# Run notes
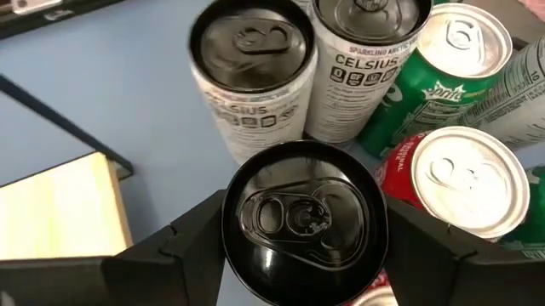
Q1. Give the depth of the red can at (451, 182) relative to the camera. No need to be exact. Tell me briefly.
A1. 13 centimeters or so.

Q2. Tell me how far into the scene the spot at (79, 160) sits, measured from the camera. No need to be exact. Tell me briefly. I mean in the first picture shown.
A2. Maybe 21 centimeters.

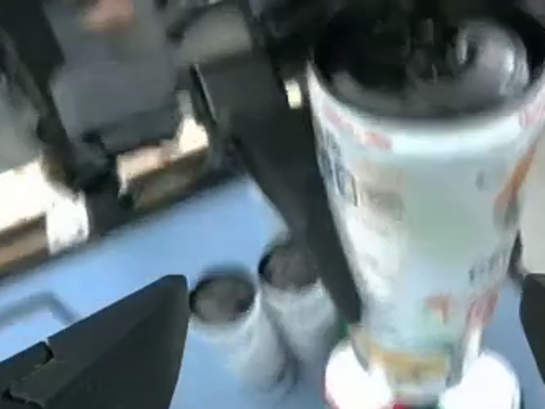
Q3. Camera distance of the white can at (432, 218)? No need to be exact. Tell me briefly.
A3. Close to 13 centimeters.

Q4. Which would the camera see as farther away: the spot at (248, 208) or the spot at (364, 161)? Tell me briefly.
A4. The more distant is the spot at (248, 208).

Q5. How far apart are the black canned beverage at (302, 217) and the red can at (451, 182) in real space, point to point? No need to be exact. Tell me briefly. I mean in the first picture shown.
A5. Around 8 centimeters, point to point.

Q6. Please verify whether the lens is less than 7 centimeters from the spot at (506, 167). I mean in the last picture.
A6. no

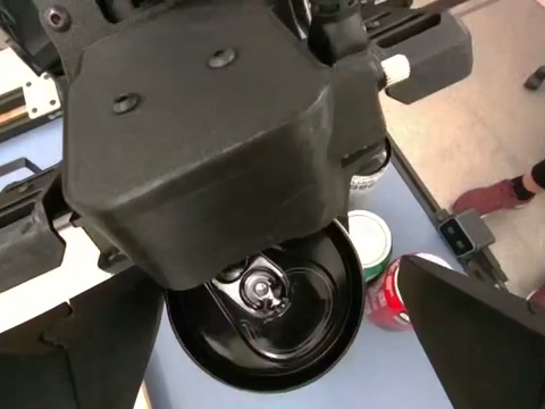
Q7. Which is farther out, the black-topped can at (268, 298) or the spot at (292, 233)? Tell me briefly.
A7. the black-topped can at (268, 298)

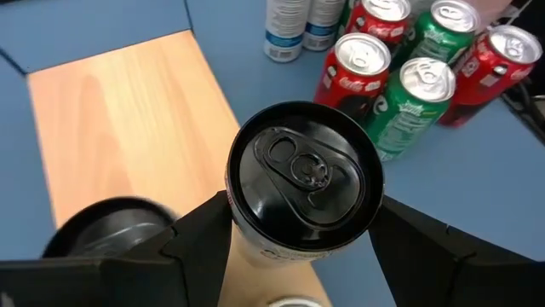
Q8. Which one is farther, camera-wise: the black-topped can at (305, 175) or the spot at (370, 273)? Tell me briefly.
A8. It would be the spot at (370, 273).

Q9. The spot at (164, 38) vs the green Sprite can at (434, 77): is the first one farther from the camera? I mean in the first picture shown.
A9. yes

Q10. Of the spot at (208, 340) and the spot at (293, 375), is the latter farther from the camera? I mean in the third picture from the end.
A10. yes

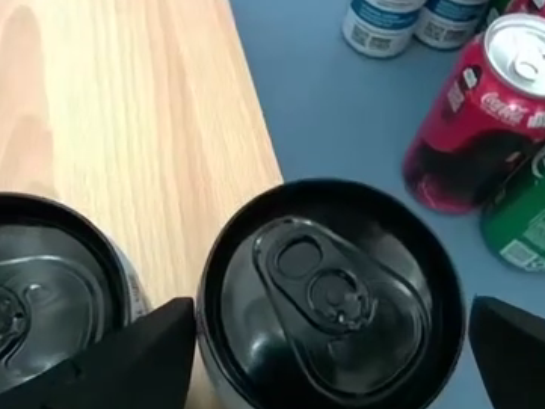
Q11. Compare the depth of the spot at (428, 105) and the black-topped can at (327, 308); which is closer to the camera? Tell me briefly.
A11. That would be the black-topped can at (327, 308).

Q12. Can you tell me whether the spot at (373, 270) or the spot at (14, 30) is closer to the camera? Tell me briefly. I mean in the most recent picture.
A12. Pretty sure it's the spot at (373, 270).

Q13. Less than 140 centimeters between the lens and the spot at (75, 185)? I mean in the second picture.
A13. yes

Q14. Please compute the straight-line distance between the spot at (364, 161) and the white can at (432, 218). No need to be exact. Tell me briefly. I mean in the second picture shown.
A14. The distance is about 2 centimeters.

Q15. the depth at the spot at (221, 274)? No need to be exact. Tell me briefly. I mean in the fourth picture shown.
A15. About 9 centimeters.

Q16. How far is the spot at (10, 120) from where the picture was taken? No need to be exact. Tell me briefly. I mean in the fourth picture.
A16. 33 centimeters or so.

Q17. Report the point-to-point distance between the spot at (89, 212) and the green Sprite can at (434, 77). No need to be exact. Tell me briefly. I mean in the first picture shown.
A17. Straight line: 24 centimeters.

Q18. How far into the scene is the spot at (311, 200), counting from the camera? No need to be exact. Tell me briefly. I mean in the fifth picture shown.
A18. The spot at (311, 200) sits about 11 centimeters away.

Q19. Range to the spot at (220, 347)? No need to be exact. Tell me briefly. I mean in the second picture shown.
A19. Around 42 centimeters.

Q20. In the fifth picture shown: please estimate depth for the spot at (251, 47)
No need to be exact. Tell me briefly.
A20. The camera is 39 centimeters from the spot at (251, 47).

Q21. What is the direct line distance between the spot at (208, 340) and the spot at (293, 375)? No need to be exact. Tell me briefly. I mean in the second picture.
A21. 13 centimeters

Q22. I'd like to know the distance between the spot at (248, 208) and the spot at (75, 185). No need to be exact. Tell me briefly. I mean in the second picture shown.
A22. About 20 centimeters apart.

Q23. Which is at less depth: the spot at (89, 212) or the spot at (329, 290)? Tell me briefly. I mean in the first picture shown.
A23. Going with the spot at (329, 290).

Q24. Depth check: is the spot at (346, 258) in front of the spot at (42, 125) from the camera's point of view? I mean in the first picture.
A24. yes

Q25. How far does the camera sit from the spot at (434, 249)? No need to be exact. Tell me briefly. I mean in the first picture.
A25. Depth: 7 centimeters.

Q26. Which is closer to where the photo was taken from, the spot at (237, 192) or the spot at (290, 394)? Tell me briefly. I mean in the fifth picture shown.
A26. The spot at (290, 394) is the nearer one.

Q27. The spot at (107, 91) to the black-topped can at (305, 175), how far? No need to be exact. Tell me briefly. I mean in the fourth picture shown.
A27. They're about 31 centimeters apart.

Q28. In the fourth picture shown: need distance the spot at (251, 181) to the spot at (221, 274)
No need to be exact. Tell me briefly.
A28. They're about 3 centimeters apart.

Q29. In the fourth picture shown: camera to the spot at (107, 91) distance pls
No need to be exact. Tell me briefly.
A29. 31 centimeters.

